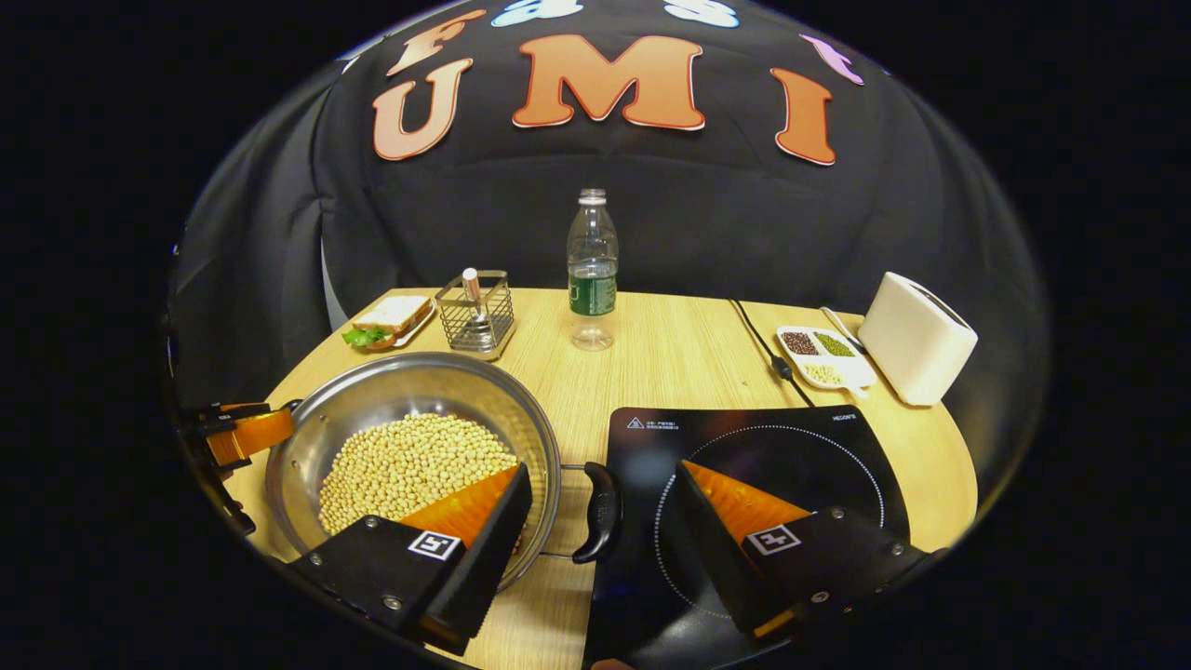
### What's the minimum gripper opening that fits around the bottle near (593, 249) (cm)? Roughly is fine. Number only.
6

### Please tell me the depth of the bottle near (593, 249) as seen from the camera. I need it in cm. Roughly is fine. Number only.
32

